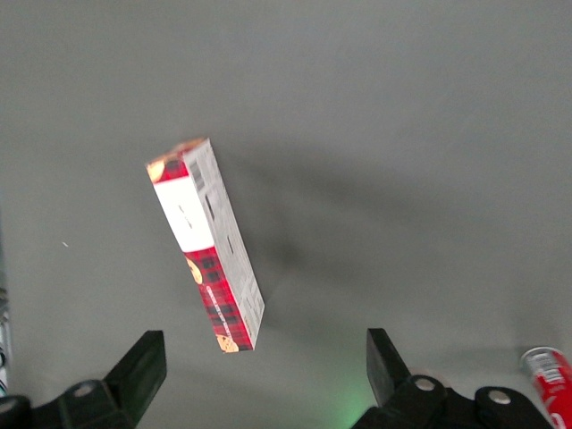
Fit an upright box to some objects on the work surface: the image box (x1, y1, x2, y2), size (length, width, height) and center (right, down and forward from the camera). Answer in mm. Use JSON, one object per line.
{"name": "red and white box", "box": [147, 139, 265, 352], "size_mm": [240, 46, 87], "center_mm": [-79, 37, 406]}

